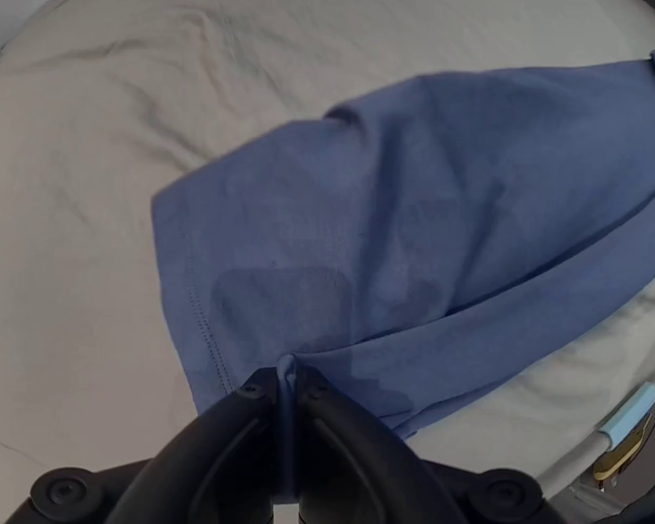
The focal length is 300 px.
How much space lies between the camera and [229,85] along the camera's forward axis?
0.183m

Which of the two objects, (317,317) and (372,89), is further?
(372,89)

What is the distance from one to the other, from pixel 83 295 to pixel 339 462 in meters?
0.177

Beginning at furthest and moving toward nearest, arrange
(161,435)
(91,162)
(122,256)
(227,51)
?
(227,51) → (91,162) → (122,256) → (161,435)

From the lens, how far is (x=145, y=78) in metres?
0.199

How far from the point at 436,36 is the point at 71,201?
1.033 ft

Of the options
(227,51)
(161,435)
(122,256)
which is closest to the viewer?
(161,435)

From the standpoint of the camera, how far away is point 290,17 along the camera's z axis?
0.206 m

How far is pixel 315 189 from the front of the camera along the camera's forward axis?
15.2cm

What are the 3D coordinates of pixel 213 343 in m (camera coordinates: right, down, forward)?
(-0.054, 0.040, 0.135)

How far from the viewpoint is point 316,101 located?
0.172 metres

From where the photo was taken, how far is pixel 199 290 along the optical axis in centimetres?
14.2

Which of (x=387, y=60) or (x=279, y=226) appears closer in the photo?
(x=279, y=226)

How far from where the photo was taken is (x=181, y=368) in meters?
0.133

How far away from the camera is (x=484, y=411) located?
138 mm

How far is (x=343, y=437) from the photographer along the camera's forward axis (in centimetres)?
7.1

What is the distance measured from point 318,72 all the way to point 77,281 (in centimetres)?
21.6

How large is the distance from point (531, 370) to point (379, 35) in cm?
25.2

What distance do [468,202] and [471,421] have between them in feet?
0.383

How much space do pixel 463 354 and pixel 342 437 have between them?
89mm

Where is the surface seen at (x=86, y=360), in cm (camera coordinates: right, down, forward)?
(-14.1, 6.3, 13.5)

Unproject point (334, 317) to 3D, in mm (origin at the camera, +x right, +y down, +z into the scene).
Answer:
(4, 26, 140)

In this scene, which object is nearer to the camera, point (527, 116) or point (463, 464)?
point (463, 464)
